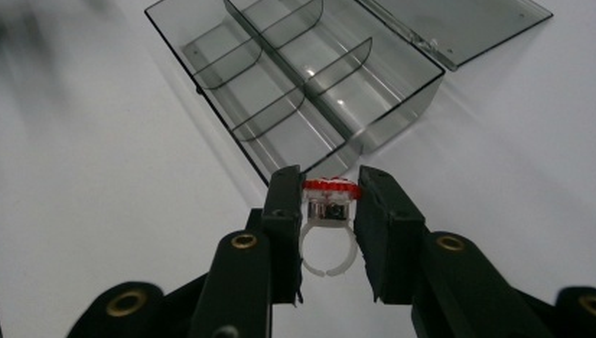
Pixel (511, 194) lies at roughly 19.4 centimeters from the camera.
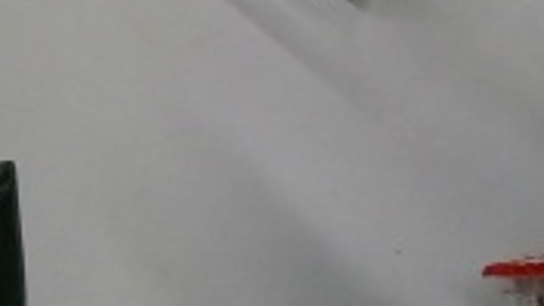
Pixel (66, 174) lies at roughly 19.7 centimeters from the camera.
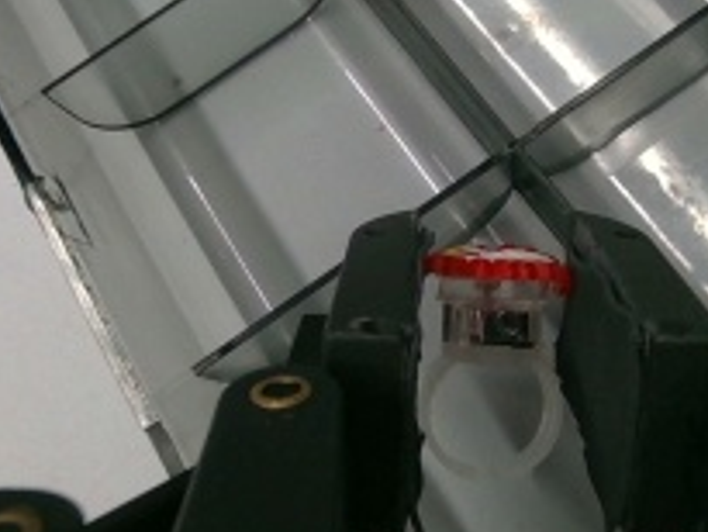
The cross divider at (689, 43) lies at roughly 11.5 centimeters from the camera.
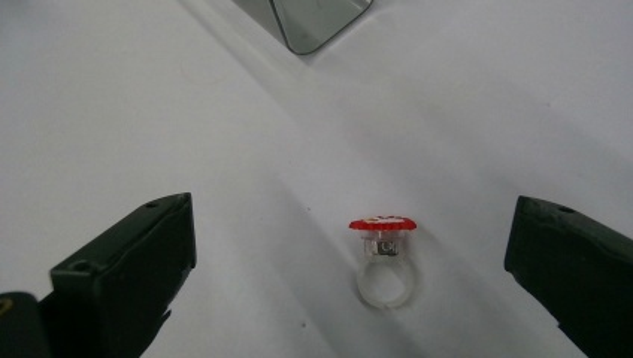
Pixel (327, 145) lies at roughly 14.7 centimeters from the camera.
